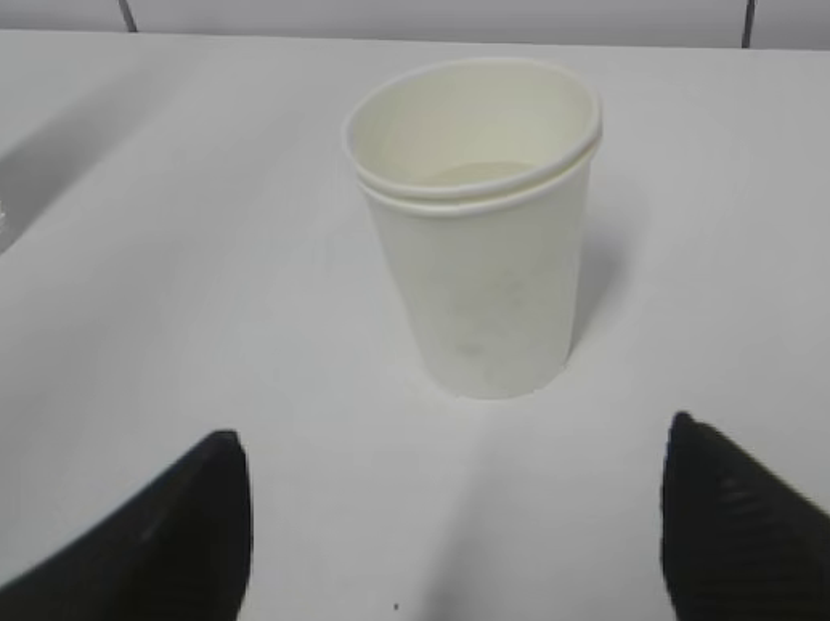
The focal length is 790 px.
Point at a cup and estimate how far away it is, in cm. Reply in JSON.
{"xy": [471, 153], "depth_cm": 25.3}
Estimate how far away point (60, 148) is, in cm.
43.0
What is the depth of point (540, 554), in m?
0.21
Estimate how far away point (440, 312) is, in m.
0.23
